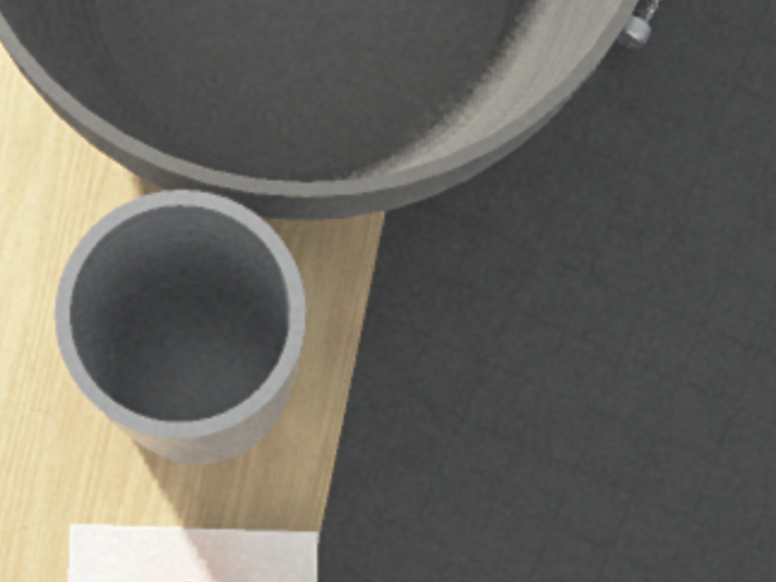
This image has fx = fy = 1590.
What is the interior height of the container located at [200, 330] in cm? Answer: 11.2 centimetres
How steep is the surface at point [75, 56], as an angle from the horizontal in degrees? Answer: 61°
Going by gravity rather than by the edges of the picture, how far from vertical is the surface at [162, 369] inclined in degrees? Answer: 90°
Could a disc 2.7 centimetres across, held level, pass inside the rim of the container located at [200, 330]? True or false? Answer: true
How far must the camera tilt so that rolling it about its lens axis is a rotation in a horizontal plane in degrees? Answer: 12°
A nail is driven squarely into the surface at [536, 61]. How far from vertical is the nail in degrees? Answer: 64°
